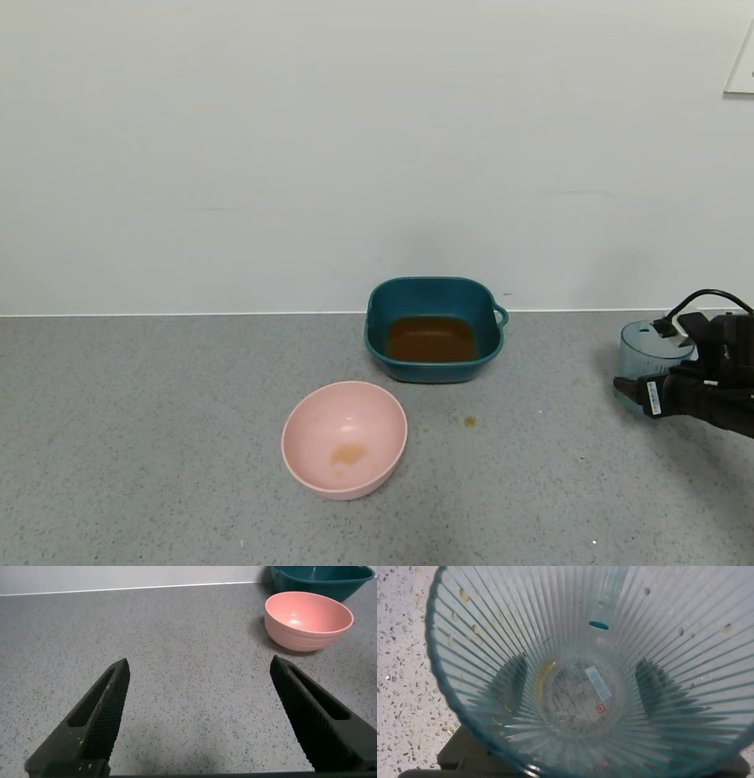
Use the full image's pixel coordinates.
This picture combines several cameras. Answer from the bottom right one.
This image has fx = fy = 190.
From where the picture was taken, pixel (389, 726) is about 13.9 cm away.
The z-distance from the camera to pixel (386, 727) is 13.8 cm.
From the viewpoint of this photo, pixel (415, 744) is 13.9 cm away.
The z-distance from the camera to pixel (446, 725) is 14.3 cm.
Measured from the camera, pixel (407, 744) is 13.8 cm away.
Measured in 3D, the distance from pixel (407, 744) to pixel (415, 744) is 0.5 cm.
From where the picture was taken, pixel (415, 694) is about 14.4 cm away.
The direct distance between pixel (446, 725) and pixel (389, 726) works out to 3.9 cm.
